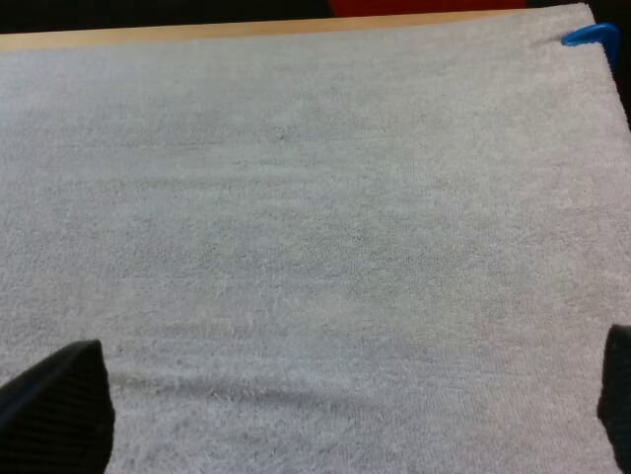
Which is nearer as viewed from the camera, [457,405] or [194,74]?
[457,405]

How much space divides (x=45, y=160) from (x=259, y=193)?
0.221m

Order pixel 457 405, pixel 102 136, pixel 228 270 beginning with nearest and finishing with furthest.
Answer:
pixel 457 405 → pixel 228 270 → pixel 102 136

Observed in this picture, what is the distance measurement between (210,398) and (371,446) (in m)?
0.104

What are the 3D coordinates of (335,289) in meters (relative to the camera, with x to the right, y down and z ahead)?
(0.009, 0.030, 0.420)

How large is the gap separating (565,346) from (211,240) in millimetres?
264

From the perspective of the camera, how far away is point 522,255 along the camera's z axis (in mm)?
422

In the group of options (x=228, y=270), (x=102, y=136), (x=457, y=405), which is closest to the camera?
(x=457, y=405)

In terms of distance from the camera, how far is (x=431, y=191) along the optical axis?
478 millimetres

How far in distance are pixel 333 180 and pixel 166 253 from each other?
0.148 m

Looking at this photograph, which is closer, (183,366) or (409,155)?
(183,366)

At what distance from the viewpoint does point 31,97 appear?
65.4 cm

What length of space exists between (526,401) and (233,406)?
0.173m

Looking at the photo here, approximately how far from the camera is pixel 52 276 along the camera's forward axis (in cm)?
46.3

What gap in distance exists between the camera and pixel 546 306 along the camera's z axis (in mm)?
389

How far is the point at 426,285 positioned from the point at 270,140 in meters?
0.220

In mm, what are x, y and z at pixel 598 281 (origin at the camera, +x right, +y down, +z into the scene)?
(182, 23, 398)

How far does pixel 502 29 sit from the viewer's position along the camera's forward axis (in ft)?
2.086

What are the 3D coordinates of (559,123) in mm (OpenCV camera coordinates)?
(202, -104, 517)

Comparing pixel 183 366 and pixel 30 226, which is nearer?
pixel 183 366

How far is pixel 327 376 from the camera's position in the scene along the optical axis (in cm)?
37.3

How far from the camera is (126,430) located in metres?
0.365

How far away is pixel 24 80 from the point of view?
68.3cm
